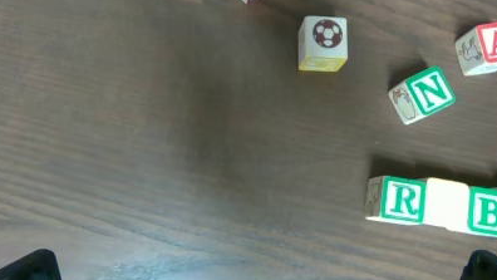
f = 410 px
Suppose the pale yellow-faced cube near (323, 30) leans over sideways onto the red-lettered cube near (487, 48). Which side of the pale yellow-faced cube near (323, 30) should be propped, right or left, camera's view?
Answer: right
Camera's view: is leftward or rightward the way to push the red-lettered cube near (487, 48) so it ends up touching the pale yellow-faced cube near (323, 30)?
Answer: leftward
